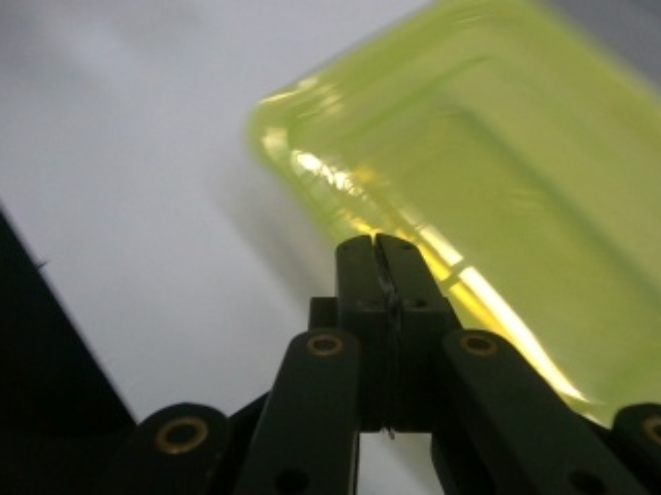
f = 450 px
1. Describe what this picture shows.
A black robotic gripper points toward a shiny, translucent yellow-green plastic tray on a pale surface, with a dark area at the left edge.
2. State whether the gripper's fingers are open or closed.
Closed, or nearly so
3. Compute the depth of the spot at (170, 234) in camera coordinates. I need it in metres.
0.192 m
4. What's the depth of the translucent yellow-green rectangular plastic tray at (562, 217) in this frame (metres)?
0.182 m
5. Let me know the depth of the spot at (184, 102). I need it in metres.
0.216 m
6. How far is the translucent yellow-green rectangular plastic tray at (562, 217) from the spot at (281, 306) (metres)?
0.120 m
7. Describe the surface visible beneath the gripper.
It is a plain, smooth, whitish surface.
